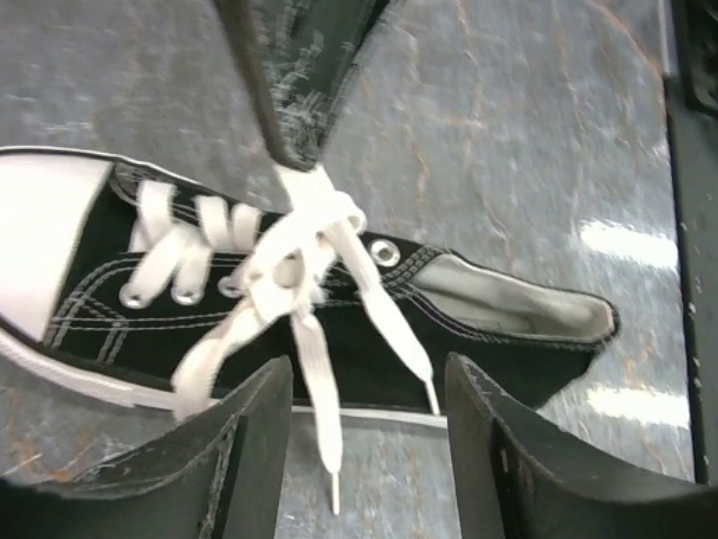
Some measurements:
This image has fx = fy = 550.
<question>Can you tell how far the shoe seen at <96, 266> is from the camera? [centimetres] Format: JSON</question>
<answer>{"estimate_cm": 18.5}</answer>
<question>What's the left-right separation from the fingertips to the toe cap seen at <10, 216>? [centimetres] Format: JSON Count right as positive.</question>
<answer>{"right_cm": -12.1}</answer>
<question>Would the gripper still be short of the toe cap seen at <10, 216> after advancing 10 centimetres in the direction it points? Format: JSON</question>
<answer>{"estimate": false}</answer>
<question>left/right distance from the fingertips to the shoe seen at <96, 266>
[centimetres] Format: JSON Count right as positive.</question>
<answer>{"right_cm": -9.3}</answer>
